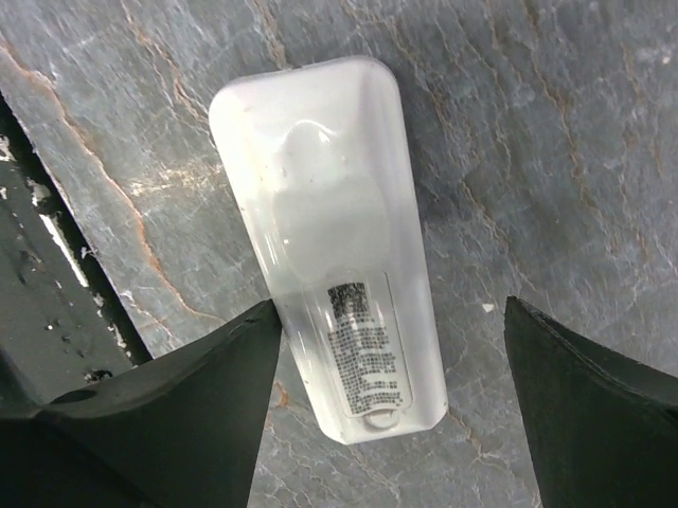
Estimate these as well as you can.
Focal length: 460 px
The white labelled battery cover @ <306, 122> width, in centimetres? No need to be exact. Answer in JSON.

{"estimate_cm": 5}

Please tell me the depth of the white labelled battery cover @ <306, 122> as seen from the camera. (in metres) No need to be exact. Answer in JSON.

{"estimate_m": 0.11}

